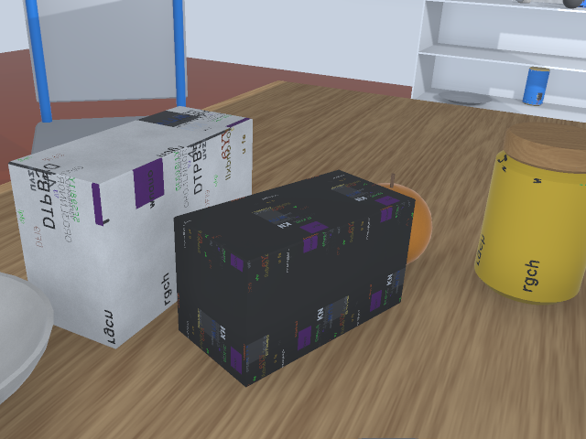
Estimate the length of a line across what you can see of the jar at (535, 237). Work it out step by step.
Actual span ≈ 12.2 cm
Edges: (522, 302), (558, 124)
Span in pixels = sqrt((558 - 522)^2 + (302 - 124)^2) = 182 px
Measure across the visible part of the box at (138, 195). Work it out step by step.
Actual span ≈ 11.7 cm
Edges: (116, 127), (173, 302)
Span in pixels = sqrt((173 - 116)^2 + (302 - 127)^2) = 184 px
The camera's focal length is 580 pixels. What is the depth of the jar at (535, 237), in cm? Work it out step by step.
Distance = focal length * actual span / span in pixels = 580 * 12.2 / 182 = 38.9 cm
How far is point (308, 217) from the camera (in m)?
0.32
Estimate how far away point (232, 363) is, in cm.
30.7
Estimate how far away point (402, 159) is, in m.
0.66
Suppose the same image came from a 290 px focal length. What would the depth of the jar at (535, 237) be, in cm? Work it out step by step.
Distance = focal length * actual span / span in pixels = 290 * 12.2 / 182 = 19.4 cm
